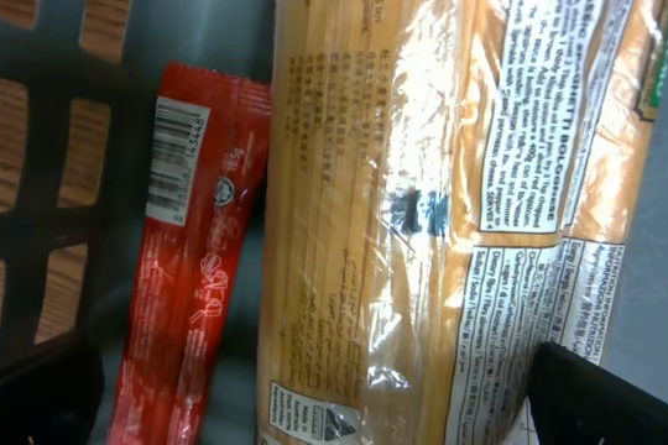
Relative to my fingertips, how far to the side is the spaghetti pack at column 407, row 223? Right: 1.8 cm.
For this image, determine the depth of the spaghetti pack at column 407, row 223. 7.0 cm.
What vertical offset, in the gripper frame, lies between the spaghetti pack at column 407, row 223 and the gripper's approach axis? Up: 4.1 cm.
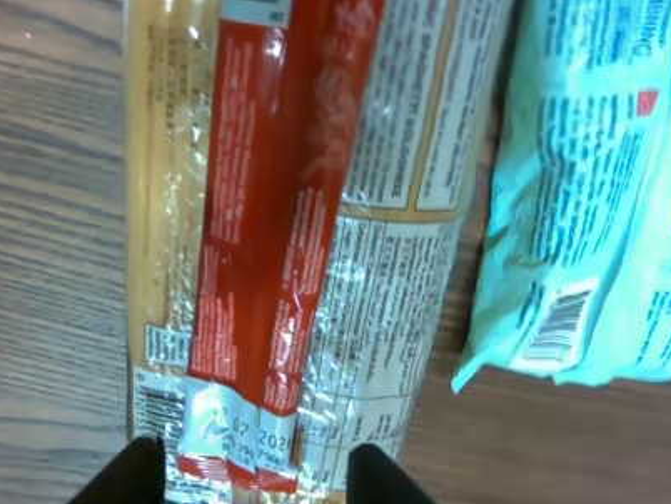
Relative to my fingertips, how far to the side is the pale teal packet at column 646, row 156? Right: 8.6 cm.
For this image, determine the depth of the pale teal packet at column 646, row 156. 11.9 cm.
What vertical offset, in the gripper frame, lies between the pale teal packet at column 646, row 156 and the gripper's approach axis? Up: 4.5 cm.
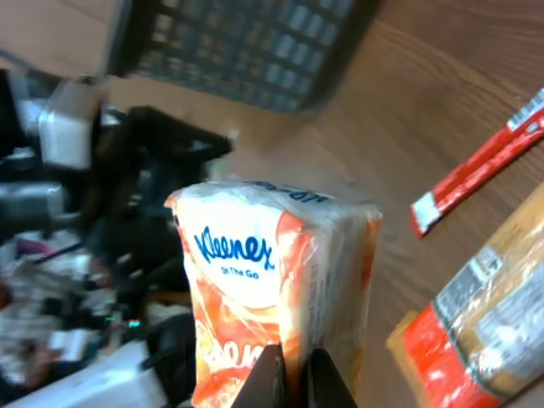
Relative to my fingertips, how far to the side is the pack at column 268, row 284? Left: 0.7 cm.
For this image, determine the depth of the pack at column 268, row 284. 9.2 cm.
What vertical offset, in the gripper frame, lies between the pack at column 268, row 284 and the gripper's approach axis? Up: 1.9 cm.
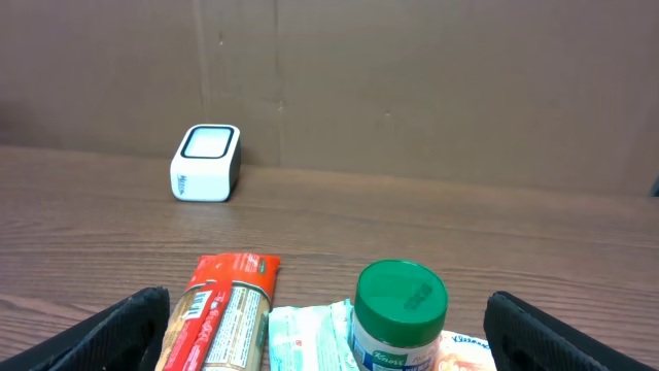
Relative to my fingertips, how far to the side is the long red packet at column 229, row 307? Left: 8.3 cm.
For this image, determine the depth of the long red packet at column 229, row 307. 28.0 cm.
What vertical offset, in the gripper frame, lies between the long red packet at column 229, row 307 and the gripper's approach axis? Down: 14.0 cm.
